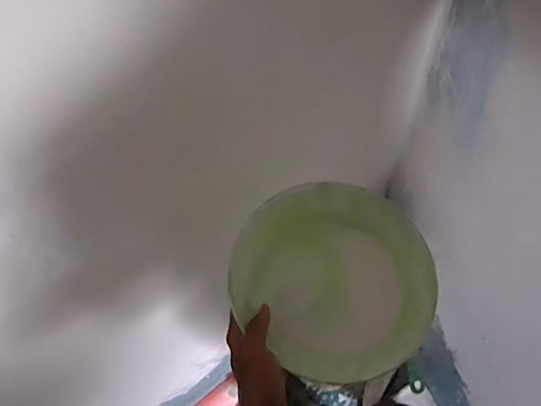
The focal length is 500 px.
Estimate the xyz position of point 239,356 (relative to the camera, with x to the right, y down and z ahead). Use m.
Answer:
(-0.030, 0.152, 0.482)

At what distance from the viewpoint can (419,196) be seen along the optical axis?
907 mm

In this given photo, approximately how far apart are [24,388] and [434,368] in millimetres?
968

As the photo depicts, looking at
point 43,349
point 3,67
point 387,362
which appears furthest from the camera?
point 43,349

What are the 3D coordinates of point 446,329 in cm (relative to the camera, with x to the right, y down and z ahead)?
(38.7, 27.7, 105.1)

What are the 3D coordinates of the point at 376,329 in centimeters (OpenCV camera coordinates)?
(11.4, 13.5, 51.4)

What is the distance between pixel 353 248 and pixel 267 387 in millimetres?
182

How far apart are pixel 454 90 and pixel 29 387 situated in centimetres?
102.2

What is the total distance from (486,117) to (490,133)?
21 millimetres

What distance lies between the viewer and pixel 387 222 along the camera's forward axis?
0.555m

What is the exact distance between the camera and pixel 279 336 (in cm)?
50.9

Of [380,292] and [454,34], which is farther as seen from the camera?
[454,34]

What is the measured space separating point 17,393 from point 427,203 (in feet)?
3.047

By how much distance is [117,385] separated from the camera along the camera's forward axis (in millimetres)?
1155

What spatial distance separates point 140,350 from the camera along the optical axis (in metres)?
1.159

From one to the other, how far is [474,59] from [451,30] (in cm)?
5.1

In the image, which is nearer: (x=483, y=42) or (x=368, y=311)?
(x=368, y=311)

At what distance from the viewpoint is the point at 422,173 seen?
0.858m

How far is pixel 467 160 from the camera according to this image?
710 millimetres

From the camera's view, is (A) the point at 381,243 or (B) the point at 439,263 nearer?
(A) the point at 381,243

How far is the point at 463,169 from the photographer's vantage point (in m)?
0.730

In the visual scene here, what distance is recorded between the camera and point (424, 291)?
51.5 centimetres

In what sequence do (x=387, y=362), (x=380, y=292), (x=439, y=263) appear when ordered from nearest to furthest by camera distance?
(x=387, y=362)
(x=380, y=292)
(x=439, y=263)
